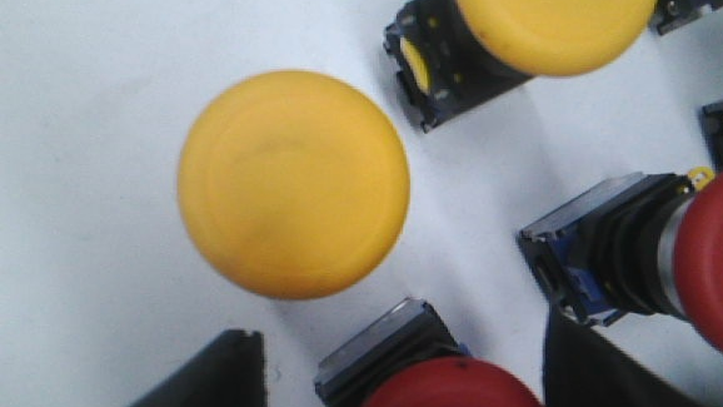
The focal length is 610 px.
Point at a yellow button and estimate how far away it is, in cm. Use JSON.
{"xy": [293, 175], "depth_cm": 9.8}
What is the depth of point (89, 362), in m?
0.16
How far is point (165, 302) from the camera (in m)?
0.17
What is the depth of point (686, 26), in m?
0.20
